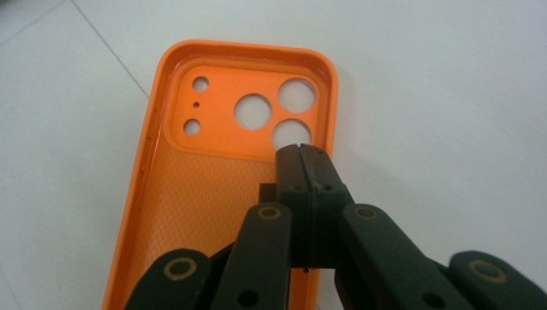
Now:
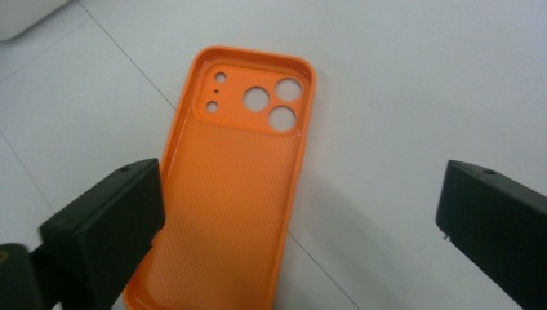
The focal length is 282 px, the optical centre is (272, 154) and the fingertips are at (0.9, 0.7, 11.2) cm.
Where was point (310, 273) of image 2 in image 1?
out of view
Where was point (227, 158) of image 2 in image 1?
[220, 201]
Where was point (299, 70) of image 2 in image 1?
[311, 67]
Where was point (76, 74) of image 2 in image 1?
[45, 77]
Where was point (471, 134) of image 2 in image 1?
out of view
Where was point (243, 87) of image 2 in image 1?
[233, 96]
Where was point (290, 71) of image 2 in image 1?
[299, 69]
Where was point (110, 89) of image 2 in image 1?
[86, 100]
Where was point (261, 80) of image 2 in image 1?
[258, 85]
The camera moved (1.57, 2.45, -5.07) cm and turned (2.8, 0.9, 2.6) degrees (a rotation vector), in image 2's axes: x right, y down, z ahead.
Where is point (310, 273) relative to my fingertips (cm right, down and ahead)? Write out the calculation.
Match in image 1: out of view, so can't triangulate
Estimated depth: about 14.6 cm
Right of the camera = (x - centre x) * depth / focal length = (310 - 272) * 14.6 / 282 = 2.0 cm
Down from the camera = (y - centre y) * depth / focal length = (273 - 154) * 14.6 / 282 = 6.2 cm
From the fingertips = (right, down, depth) - fingertips = (2.0, 6.2, 14.6) - (0.9, 0.7, 11.2) = (1.1, 5.5, 3.4) cm
Is that point where the fingertips would close? no
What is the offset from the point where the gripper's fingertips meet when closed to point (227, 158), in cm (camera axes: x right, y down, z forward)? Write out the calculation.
Match in image 1: (220, 201)
Lens distortion: small
With the camera's turn undone = (220, 201) rotated by (-2.8, -0.9, -2.6) degrees = (217, 218)
Shift in y = 218 - 158 = 60 px
Pixels from centre = 218 - 154 = 64 px
Depth = (focal length * move down - pixels from centre * move ahead) / shift = (282 * 2.45 - 64 * (-5.07)) / 60 = (690.9 - (-324.48)) / 60 = 1015.38 / 60 = 16.9 cm
Right of the camera = (x - centre x) * depth / focal length = (227 - 272) * 16.9 / 282 = -2.7 cm
Down from the camera = (y - centre y) * depth / focal length = (158 - 154) * 16.9 / 282 = 0.2 cm
From the fingertips = (right, down, depth) - fingertips = (-2.7, 0.2, 16.9) - (0.9, 0.7, 11.2) = (-3.6, -0.5, 5.7) cm
Is that point where the fingertips would close? no
